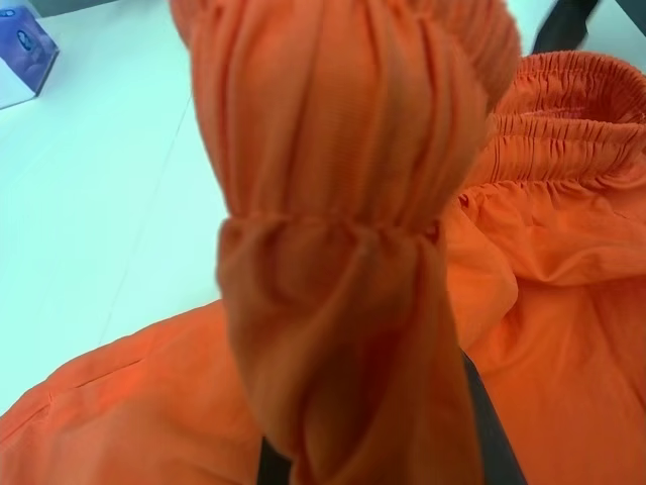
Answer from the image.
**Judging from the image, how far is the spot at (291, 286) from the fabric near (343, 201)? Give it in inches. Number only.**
0.7

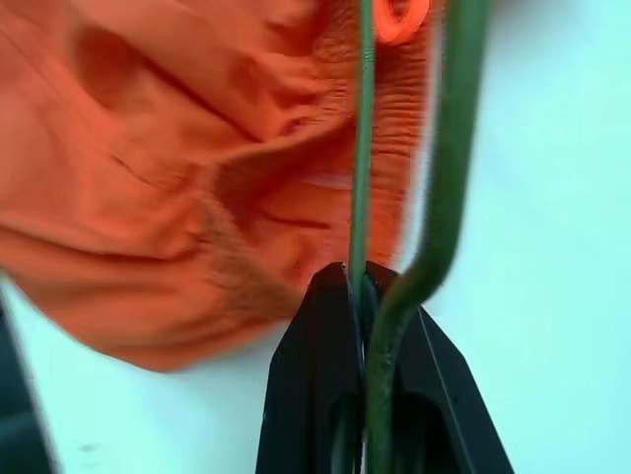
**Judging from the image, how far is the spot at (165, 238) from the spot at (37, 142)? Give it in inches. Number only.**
2.2

